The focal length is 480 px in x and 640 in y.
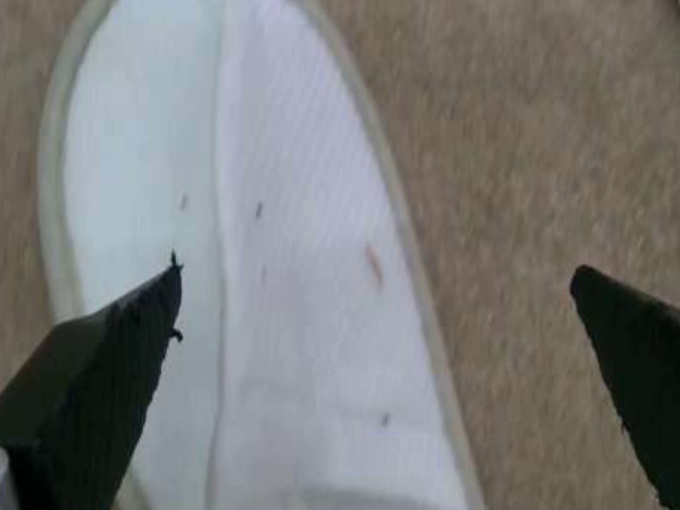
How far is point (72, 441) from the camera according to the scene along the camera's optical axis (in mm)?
76

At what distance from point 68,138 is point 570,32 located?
207mm

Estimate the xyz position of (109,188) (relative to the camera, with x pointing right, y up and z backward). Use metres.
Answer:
(-0.079, 0.017, -0.166)

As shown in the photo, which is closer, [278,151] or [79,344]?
[79,344]

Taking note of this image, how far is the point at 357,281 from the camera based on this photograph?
176 millimetres

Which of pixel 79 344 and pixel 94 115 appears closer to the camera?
pixel 79 344

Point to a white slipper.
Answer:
(281, 308)

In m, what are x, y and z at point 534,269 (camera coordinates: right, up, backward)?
(0.079, -0.005, -0.195)

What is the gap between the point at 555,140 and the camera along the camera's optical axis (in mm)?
207

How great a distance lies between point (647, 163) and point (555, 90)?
0.049 m

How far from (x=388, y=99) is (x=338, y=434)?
10.0 centimetres

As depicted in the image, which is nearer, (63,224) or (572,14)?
(63,224)

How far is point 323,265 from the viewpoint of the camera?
174 millimetres

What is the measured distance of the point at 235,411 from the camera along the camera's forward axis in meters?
0.158

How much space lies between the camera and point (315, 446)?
6.29 inches

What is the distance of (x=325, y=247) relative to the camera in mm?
175

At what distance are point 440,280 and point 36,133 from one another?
0.149 m

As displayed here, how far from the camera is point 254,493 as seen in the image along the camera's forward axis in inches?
6.04
